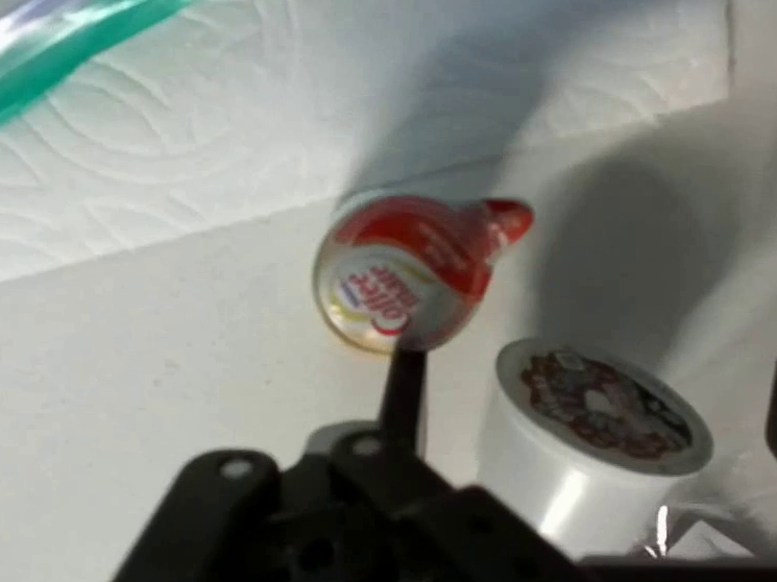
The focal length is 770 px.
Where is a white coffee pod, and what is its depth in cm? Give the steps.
Position in the image: (577, 492)
Edges: (495, 373), (660, 504)
Size in pixels = sqrt((660 - 495)^2 + (504 - 373)^2) = 211 px
Physical size: about 4.2 cm
Depth = focal length * physical size / size in pixels = 770 * 4.2 / 211 = 15.3 cm
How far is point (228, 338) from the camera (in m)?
0.178
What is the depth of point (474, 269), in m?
0.153
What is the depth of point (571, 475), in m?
0.148
